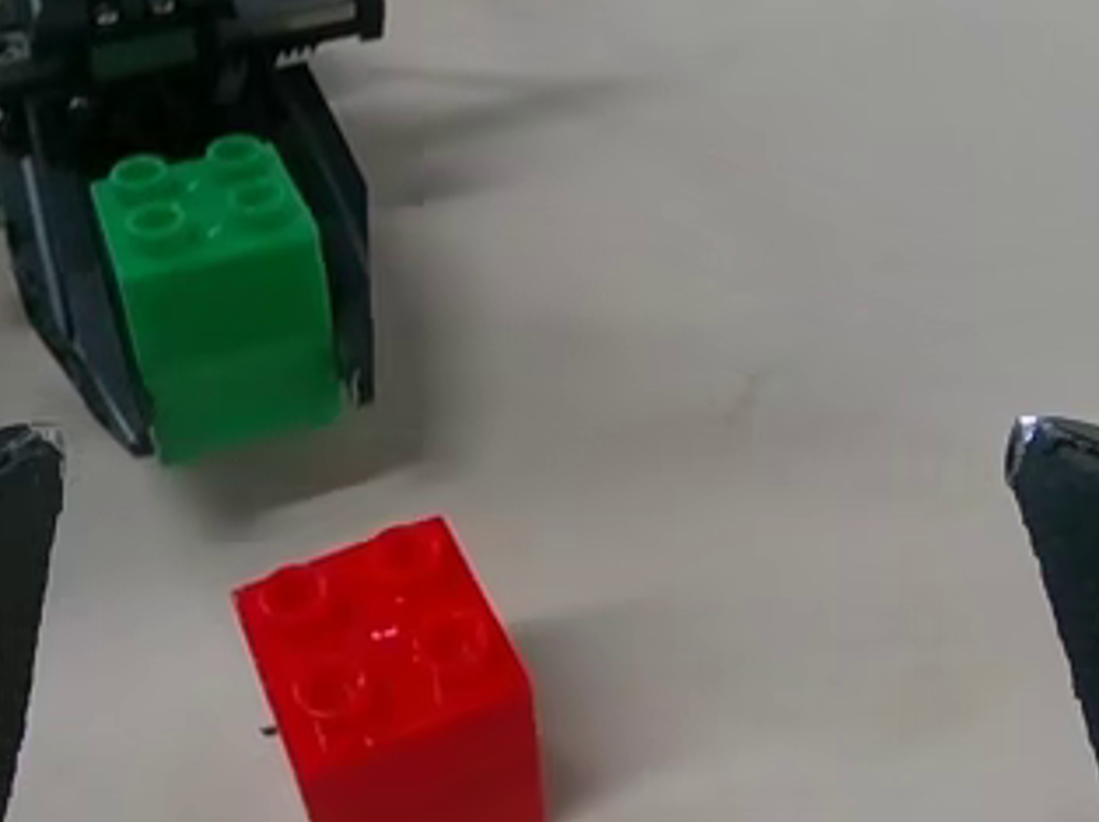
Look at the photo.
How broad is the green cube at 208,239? Edge to edge, the green cube at 208,239 spans 3.1 cm.
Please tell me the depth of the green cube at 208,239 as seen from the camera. The camera sees the green cube at 208,239 at a depth of 21.2 cm.
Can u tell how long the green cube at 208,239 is Measured along its longest side, the green cube at 208,239 is about 4.5 cm.
